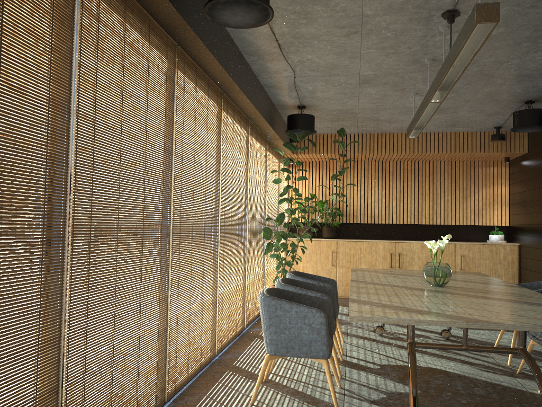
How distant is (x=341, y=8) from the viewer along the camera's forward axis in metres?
4.23

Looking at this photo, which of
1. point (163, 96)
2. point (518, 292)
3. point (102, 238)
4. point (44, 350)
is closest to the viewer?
point (44, 350)

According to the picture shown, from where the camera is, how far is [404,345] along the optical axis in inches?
242

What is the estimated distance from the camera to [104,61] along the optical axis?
9.52 feet

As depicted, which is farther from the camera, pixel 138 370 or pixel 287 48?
pixel 287 48

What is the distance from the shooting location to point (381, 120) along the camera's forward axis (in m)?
8.54

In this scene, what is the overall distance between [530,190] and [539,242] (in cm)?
112

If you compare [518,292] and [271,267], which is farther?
[271,267]

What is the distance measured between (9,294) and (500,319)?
2.92 metres

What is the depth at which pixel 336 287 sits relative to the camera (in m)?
6.29

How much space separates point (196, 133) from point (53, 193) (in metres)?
2.30

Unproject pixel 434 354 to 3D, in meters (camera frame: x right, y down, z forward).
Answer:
(2.00, 1.84, 5.74)

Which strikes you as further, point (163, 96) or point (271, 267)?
point (271, 267)

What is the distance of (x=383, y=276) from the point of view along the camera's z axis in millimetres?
5845

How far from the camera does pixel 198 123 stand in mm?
4636

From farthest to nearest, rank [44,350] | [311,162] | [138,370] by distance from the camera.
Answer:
[311,162] → [138,370] → [44,350]

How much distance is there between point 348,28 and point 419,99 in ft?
9.51

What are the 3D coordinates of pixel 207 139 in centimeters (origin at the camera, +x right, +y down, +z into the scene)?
(-67, -67, 492)

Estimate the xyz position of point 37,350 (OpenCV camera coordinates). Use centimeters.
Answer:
(-114, 72, 230)

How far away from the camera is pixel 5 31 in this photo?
2.07m

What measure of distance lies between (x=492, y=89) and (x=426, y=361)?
12.5 feet

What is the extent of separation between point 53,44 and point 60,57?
0.08 meters

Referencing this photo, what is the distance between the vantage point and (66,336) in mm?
2544
